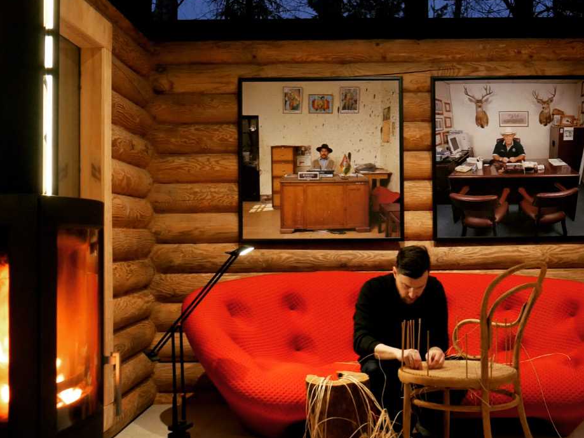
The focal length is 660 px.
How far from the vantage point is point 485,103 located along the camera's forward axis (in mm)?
5518

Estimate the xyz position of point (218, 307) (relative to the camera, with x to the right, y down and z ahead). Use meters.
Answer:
(-0.53, 0.64, 4.84)

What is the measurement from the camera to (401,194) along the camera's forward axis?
556cm

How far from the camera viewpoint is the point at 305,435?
4.26 m

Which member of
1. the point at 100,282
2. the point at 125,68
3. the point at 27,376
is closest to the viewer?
the point at 27,376

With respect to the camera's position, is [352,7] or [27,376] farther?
[352,7]

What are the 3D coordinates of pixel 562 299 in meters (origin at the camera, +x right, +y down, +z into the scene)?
(2.08, 0.62, 4.93)

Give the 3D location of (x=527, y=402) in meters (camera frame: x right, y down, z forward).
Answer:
(1.50, 1.17, 4.09)

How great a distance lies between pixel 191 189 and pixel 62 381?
121 inches

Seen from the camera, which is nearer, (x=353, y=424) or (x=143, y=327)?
(x=353, y=424)

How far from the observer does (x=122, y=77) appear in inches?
197

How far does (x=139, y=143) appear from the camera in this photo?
17.6ft

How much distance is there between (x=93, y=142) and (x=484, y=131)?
10.3 ft

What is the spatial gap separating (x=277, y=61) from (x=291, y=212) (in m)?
1.32

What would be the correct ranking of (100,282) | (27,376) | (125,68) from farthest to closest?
(125,68) → (100,282) → (27,376)

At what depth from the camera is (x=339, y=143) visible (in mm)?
5603

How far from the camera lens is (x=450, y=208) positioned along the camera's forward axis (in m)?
5.54

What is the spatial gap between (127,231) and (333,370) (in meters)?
1.87

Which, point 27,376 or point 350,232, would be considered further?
point 350,232

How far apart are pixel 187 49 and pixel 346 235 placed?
83.0 inches

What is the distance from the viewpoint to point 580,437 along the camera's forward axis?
429cm

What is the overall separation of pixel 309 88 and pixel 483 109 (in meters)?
1.50

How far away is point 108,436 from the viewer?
14.9 ft
